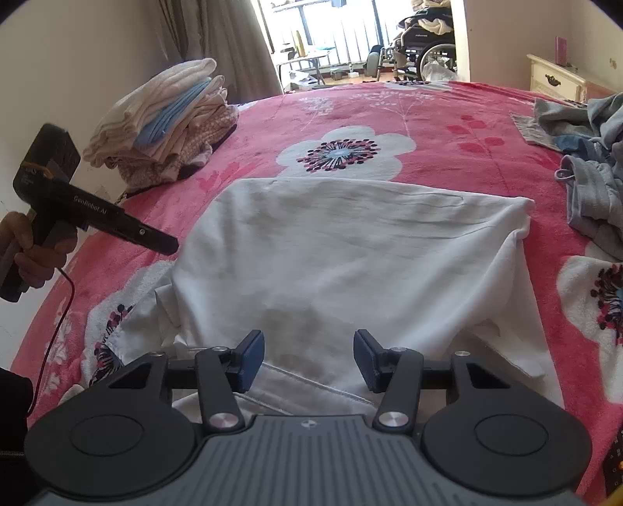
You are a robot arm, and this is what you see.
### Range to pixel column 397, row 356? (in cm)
roughly 9.5 cm

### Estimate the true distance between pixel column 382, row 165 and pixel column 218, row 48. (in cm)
roughly 167.2 cm

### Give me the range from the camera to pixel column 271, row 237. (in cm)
roughly 31.0 cm

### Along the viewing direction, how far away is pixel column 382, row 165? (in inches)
roughly 16.2 in

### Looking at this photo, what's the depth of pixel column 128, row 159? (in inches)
roughly 20.1 in

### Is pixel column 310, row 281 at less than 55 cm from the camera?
yes

